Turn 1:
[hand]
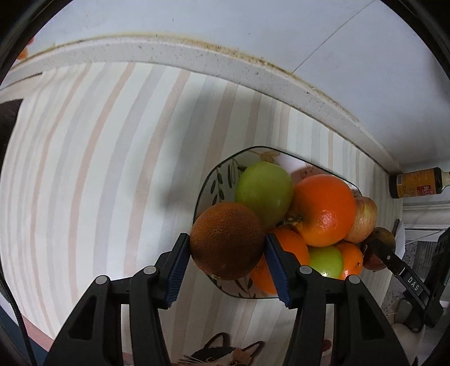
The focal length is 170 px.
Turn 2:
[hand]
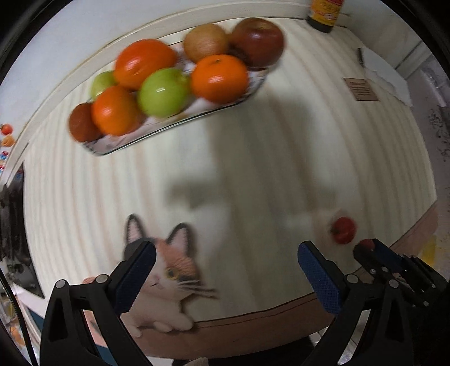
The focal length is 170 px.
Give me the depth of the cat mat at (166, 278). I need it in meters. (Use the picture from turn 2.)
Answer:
approx. 0.173 m
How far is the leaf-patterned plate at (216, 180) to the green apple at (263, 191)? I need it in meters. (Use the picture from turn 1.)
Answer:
approx. 0.044 m
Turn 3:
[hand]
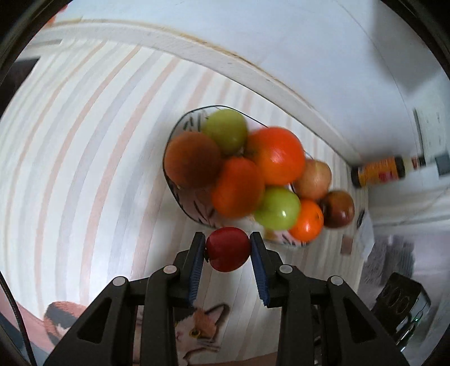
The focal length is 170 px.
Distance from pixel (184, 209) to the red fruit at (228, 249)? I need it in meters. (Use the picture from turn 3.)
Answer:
approx. 0.096 m
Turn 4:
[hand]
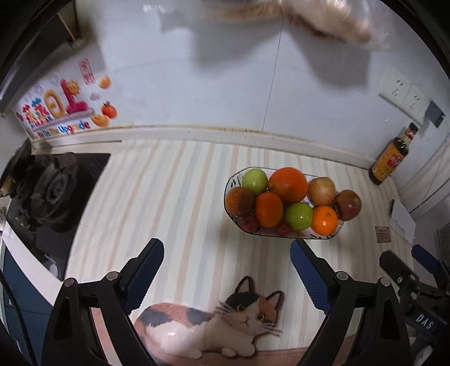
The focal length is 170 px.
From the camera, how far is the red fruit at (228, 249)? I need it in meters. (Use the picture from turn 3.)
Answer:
approx. 0.106 m
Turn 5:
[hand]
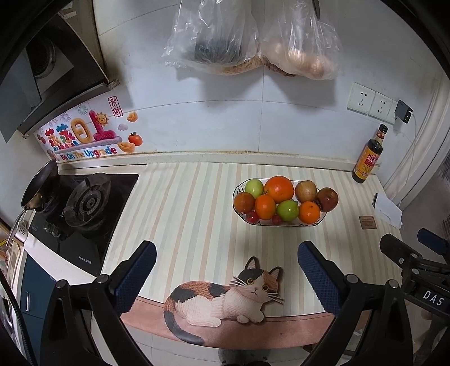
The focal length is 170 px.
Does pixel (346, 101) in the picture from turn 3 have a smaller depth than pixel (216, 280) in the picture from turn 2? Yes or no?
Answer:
no
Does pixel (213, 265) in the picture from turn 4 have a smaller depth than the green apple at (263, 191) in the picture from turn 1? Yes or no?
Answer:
no
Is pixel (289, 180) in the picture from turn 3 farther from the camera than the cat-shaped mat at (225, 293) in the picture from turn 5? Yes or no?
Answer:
no
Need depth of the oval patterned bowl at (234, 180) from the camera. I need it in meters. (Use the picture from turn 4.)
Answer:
approx. 0.355 m
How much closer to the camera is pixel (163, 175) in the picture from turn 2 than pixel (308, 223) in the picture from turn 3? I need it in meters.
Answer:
0.030 m
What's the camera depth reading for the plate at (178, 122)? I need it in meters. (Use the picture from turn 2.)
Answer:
approx. 0.176 m
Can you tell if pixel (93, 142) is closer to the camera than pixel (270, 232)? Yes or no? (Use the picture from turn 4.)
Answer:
no
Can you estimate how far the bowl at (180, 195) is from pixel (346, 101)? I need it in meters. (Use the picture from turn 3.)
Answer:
approx. 0.325 m
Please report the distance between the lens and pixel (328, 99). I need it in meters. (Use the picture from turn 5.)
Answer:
approx. 0.363 m
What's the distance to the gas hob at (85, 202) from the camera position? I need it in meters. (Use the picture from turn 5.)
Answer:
approx. 0.483 m
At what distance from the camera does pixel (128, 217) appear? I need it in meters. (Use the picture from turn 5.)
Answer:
approx. 0.467 m
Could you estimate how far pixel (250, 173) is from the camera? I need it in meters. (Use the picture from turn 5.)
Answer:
approx. 0.551 m
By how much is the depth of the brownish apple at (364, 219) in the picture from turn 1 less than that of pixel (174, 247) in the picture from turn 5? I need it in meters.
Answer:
0.251 m
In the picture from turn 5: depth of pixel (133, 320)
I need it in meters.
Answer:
approx. 0.280 m
